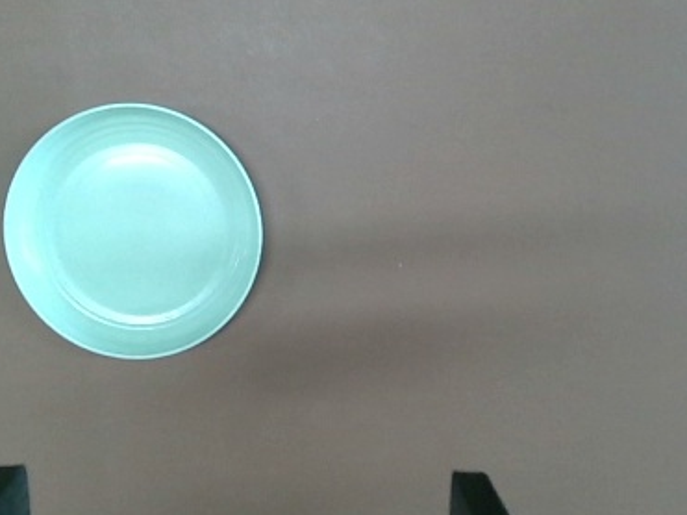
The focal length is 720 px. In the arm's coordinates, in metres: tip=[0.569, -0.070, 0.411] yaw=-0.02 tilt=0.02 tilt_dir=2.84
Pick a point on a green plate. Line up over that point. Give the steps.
Green plate: at (132, 232)
Where the gripper would land: (284, 243)
Error right in the picture ≈ -0.120 m
Error up in the picture ≈ 0.011 m
Picture right, in the arm's axes = (cos(yaw), sin(yaw)) = (cos(-0.02), sin(-0.02)) = (1.000, -0.020)
Picture up, in the arm's axes = (-sin(yaw), cos(yaw)) = (0.020, 1.000)
Move = error right × picture right + error up × picture up = -0.120 × (1.000, -0.020) + 0.011 × (0.020, 1.000) = (-0.120, 0.013) m
New position = tip + move = (0.569, -0.070) + (-0.120, 0.013) = (0.449, -0.057) m
Length of the move = √((-0.120)² + 0.013²) = 0.121 m
Lined up before moving (within 0.02 m)? 0.121 ≥ 0.02, so no
